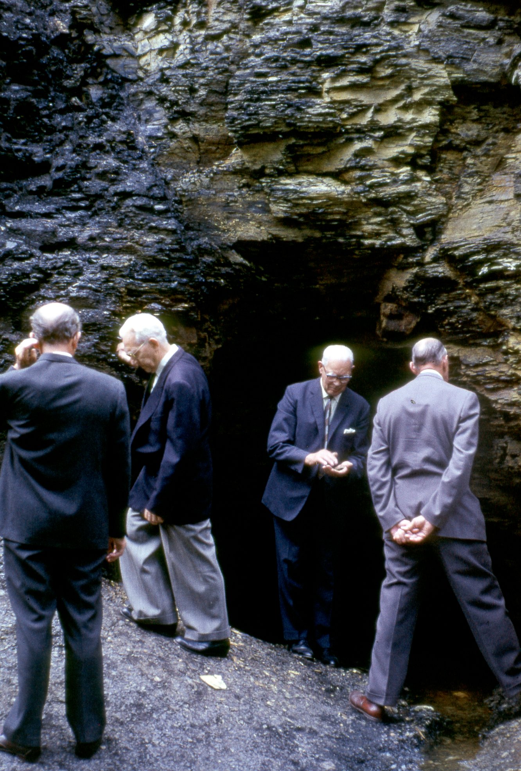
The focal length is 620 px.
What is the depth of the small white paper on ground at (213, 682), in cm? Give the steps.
Opposite edges: (199, 676), (226, 688)
Actual size: about 18.4 cm
Apparent size = sqrt((226 - 199)^2 + (688 - 676)^2) = 30 px
Depth = focal length * actual size / apparent size = 620 * 18.4 / 30 = 380.3 cm
